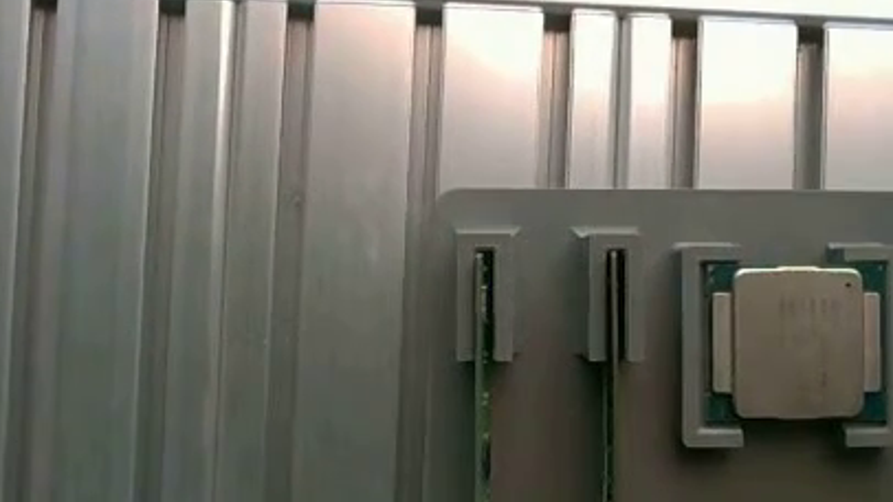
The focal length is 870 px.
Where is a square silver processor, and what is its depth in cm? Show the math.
Pixel: (801, 320)
Endpoints: (799, 267), (799, 417)
Span in the image = 417 − 267 = 150 px
Actual span ≈ 4.3 cm
Depth = focal length × actual span ÷ span in the image = 870 × 4.3 ÷ 150 = 24.9 cm
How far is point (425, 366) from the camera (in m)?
0.264
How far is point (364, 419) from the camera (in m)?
0.262
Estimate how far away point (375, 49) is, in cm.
26.7
